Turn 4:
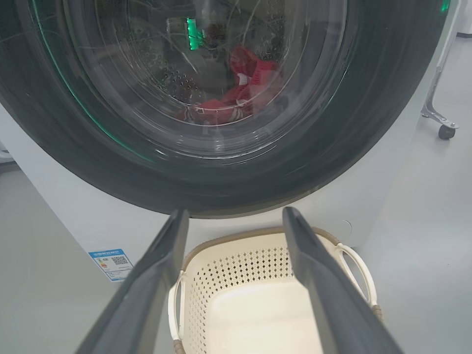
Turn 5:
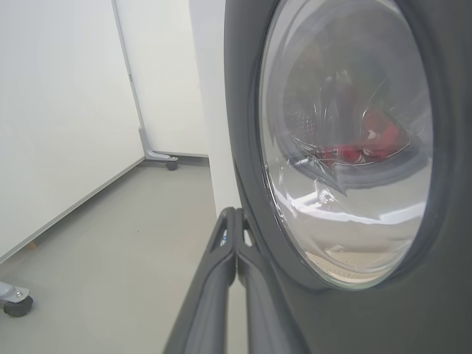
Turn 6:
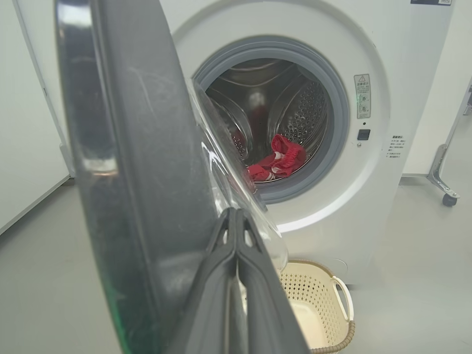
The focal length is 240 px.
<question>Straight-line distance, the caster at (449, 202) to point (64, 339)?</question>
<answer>approximately 1.388 metres</answer>
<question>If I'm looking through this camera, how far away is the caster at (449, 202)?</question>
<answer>approximately 0.986 metres</answer>
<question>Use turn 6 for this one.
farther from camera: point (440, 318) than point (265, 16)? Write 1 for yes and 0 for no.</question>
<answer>1</answer>
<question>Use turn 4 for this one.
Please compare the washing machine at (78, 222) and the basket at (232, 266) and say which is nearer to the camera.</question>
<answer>the washing machine</answer>
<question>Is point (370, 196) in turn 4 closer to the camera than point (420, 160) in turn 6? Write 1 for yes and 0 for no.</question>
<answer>1</answer>
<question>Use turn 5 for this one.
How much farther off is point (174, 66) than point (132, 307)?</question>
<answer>approximately 0.374 metres</answer>
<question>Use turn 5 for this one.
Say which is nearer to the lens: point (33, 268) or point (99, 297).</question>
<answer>point (99, 297)</answer>
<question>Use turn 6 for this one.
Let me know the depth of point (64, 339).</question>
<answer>approximately 0.535 metres</answer>
